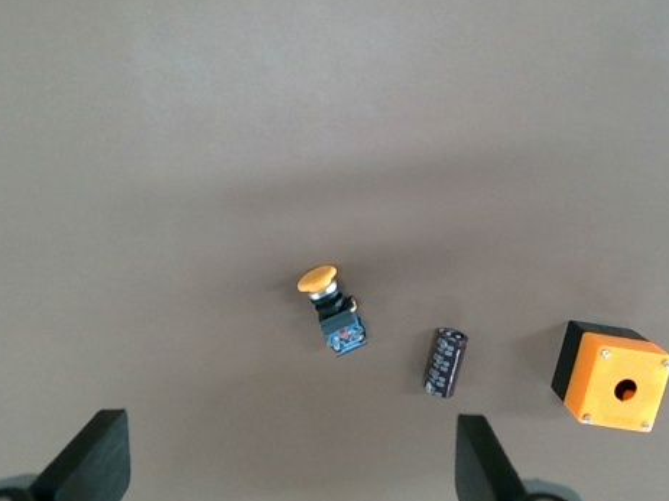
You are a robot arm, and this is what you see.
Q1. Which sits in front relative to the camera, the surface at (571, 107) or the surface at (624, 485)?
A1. surface at (571, 107)

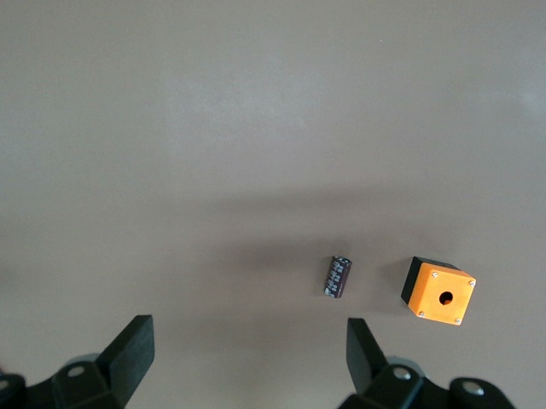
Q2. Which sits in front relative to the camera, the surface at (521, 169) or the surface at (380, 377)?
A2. surface at (380, 377)

